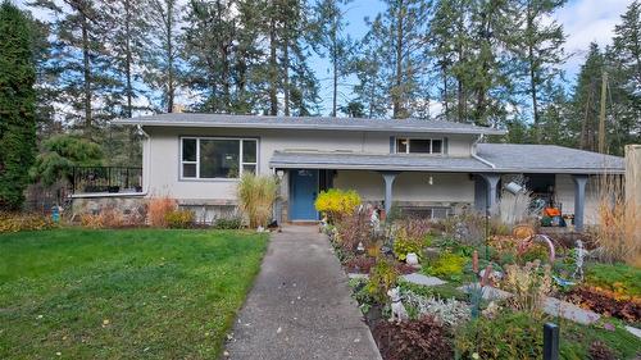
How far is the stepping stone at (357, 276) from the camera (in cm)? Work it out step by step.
Edge pixels: (347, 275), (368, 275)
Physical size ~ 30.9 cm
Size in pixels = 368 - 347 = 21 px
Focal length ~ 340 px
Depth = focal length * physical size / size in pixels = 340 * 30.9 / 21 = 500.3 cm
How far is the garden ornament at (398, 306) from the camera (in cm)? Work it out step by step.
Edge pixels: (396, 286), (399, 322)
Physical size ~ 35.9 cm
Size in pixels = sqrt((399 - 396)**2 + (322 - 286)**2) = 36 px
Depth = focal length * physical size / size in pixels = 340 * 35.9 / 36 = 339.1 cm
